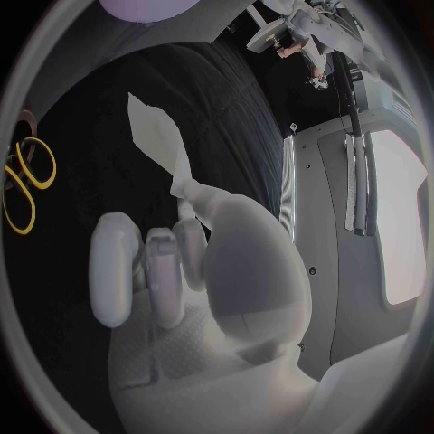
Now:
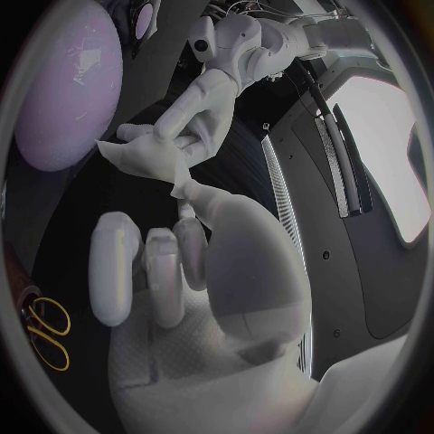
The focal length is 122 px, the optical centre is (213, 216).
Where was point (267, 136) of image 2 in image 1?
[291, 136]
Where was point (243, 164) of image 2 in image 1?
[262, 148]
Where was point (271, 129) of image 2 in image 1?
[297, 133]
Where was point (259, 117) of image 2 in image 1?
[289, 115]
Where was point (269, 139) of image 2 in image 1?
[293, 141]
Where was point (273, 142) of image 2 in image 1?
[295, 145]
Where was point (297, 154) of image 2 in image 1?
[314, 167]
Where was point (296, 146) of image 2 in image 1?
[315, 160]
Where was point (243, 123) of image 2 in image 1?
[273, 113]
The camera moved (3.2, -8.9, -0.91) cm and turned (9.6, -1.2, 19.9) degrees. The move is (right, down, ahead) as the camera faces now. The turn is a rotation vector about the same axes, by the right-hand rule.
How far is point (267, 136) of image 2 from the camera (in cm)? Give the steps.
Match in image 1: (291, 136)
Lens distortion: too large to triangulate
Depth by eye ~ 246.7 cm
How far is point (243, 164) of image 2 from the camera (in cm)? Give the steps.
Match in image 1: (262, 148)
Lens distortion: too large to triangulate
Depth by eye ~ 153.6 cm
